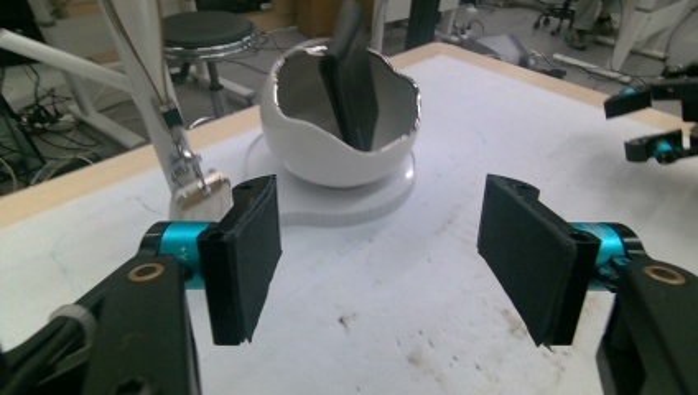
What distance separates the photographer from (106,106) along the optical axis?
5.613 feet

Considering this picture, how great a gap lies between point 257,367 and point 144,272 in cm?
16.7

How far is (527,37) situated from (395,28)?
1.05 m

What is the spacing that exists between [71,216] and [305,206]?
0.643 ft

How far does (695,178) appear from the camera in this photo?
38.3cm

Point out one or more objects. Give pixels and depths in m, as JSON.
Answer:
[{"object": "dark flat card", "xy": [354, 81], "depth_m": 0.266}, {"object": "white egg-shaped bowl", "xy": [336, 163], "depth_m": 0.268}, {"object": "white mat", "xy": [387, 328], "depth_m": 0.234}]

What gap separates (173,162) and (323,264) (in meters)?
0.12

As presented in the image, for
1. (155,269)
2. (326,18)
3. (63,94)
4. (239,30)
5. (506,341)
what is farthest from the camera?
(326,18)

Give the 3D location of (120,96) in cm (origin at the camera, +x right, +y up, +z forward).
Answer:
(-115.3, 51.2, 179.1)

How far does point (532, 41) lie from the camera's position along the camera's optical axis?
2701 mm

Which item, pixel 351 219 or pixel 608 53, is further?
pixel 608 53

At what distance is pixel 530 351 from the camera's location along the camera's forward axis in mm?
226

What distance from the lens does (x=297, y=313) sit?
238mm

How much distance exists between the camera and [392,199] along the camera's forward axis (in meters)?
0.31

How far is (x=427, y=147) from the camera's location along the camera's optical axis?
1.312 ft

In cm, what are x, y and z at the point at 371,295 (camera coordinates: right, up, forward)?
(1.5, -6.9, 25.1)

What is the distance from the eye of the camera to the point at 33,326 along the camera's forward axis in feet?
0.73

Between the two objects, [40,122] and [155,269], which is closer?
[155,269]
